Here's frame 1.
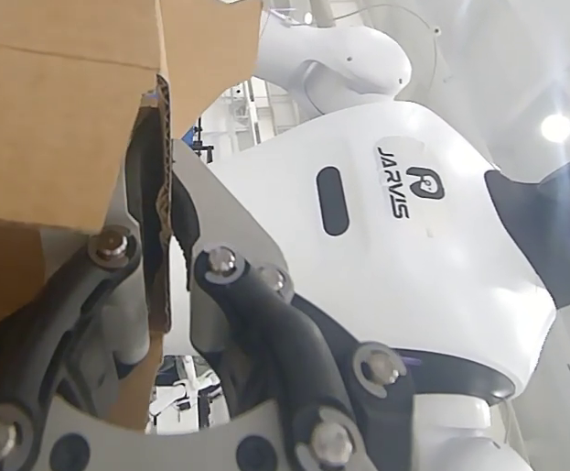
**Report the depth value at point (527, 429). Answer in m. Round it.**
Roughly 4.76 metres.

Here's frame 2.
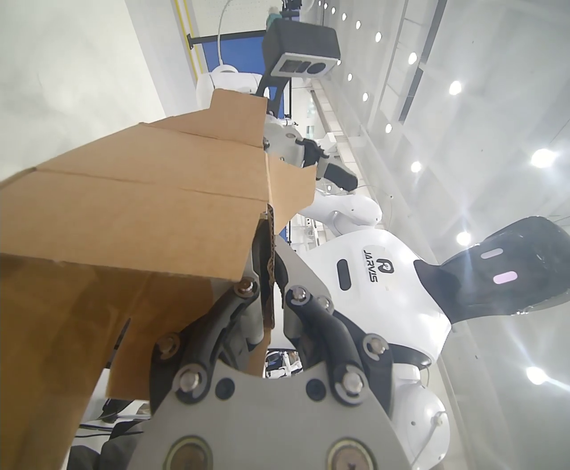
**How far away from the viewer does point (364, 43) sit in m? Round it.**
Roughly 5.01 metres.

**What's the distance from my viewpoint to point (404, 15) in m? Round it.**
Roughly 3.84 metres.

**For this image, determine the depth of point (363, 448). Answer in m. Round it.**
Roughly 0.04 metres.

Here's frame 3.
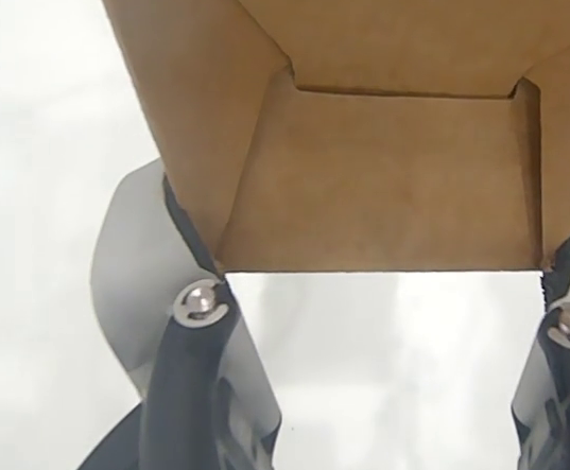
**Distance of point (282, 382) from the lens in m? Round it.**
Roughly 0.30 metres.

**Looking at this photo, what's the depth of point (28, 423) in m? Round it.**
Roughly 0.28 metres.

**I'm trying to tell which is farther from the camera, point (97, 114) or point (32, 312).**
Point (97, 114).

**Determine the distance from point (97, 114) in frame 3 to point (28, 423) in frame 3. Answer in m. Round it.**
Roughly 0.19 metres.

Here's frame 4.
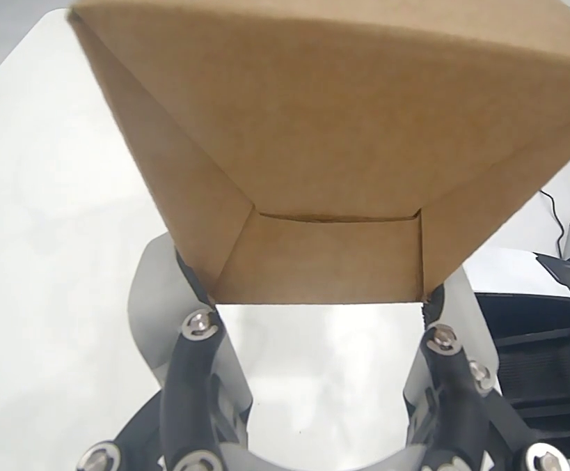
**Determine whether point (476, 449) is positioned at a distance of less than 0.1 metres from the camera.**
Yes.

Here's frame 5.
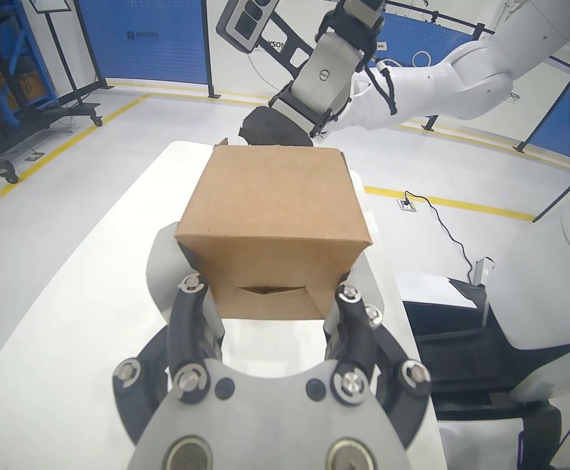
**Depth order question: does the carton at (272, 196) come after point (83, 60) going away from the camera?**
No.

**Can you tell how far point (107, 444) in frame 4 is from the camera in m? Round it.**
Roughly 0.08 metres.

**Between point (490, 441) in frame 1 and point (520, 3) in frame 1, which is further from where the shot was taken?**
Point (520, 3) in frame 1.

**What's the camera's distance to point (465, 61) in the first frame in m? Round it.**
Roughly 4.63 metres.

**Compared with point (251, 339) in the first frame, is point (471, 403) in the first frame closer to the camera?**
No.

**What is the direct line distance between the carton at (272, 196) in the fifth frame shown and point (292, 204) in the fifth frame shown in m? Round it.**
Roughly 0.01 metres.

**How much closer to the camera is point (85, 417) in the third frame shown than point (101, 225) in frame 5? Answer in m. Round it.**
0.12 metres.

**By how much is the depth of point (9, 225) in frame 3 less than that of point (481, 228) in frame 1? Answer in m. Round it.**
0.10 metres.

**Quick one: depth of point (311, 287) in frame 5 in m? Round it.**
Roughly 0.11 metres.

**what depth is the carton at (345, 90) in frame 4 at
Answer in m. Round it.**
Roughly 0.06 metres.

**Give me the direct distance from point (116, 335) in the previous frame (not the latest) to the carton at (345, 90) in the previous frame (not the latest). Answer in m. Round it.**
Roughly 0.29 metres.

